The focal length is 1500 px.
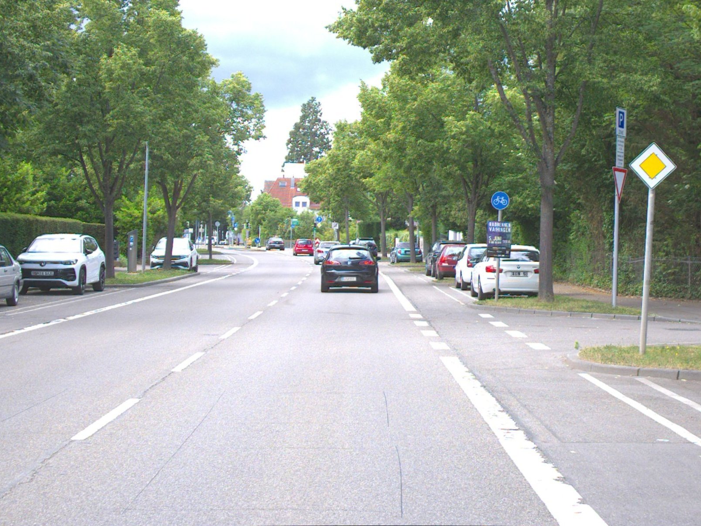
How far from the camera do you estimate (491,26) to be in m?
32.8

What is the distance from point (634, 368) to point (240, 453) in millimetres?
7665

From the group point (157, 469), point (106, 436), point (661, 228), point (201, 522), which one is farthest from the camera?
point (661, 228)

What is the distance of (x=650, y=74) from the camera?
32736 mm

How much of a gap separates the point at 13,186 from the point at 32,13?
46.9 metres

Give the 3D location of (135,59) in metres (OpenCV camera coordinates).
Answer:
(-6.59, -6.18, 46.01)

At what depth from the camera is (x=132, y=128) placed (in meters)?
46.6

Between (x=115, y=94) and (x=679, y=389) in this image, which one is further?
(x=115, y=94)

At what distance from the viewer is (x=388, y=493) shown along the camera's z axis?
30.4 feet

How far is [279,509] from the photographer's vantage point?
8501 mm

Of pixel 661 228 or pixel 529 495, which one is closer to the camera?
pixel 529 495

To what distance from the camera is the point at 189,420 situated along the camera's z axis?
1287 cm

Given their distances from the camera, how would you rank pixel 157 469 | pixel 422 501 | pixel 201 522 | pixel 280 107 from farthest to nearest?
1. pixel 280 107
2. pixel 157 469
3. pixel 422 501
4. pixel 201 522

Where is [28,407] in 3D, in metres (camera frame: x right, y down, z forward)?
(-2.91, 1.30, 13.62)

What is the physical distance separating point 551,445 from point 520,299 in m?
25.2

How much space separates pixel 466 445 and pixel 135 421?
2962 mm

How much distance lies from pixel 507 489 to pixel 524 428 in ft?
10.0

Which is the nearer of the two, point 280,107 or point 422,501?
point 422,501

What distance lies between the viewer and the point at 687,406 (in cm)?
1419

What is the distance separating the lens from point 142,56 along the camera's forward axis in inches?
1801

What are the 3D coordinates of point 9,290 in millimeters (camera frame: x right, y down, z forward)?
(-7176, 583, 31706)

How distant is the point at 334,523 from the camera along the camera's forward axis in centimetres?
812

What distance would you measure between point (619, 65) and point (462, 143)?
767 inches
